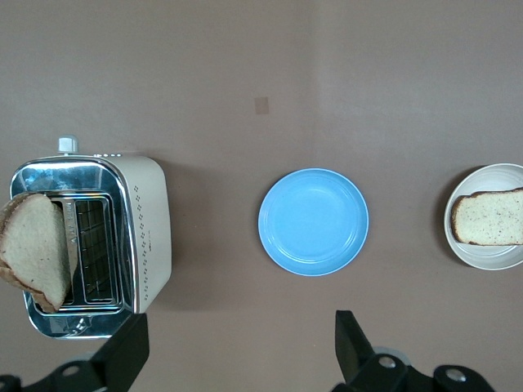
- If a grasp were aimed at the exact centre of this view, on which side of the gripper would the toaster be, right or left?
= left
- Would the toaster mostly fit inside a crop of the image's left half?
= yes
